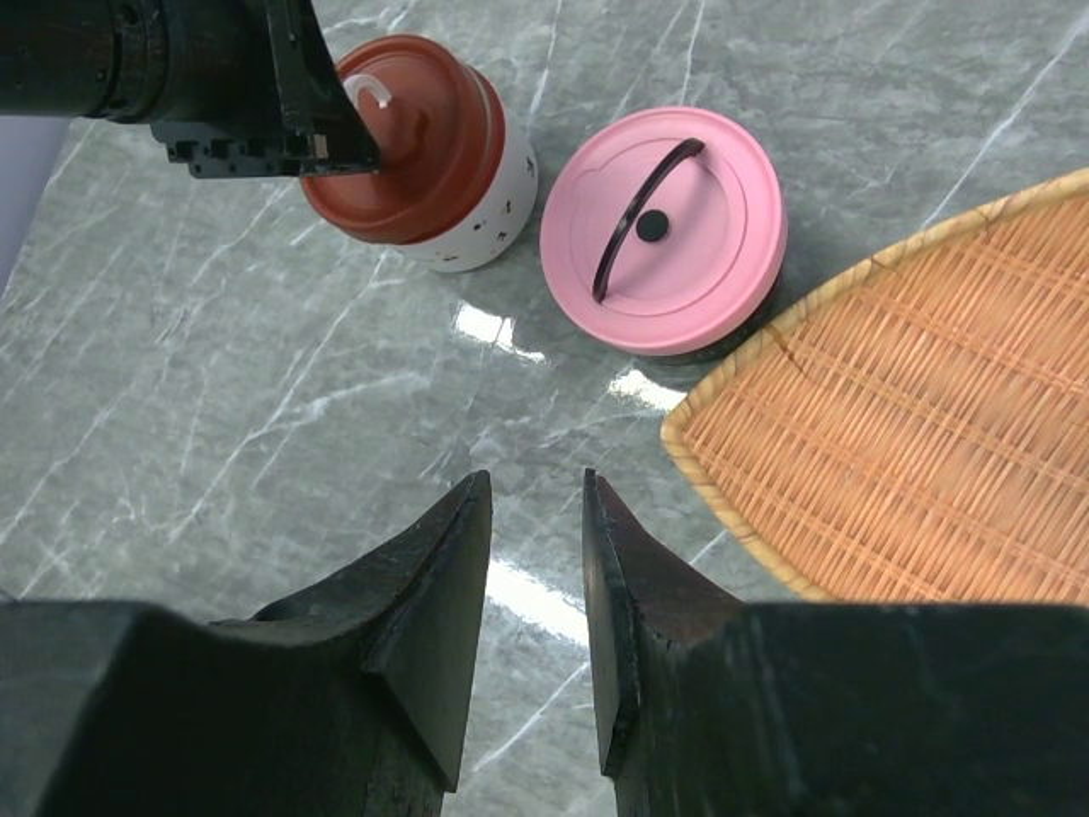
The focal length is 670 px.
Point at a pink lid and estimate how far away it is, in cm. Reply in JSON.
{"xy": [686, 288], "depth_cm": 32.0}
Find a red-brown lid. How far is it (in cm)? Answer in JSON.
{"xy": [439, 135], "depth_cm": 36.1}
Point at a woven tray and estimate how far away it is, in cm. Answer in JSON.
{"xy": [890, 443], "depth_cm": 34.3}
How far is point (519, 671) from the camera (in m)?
0.402
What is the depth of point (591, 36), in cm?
44.2
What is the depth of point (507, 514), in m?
0.418
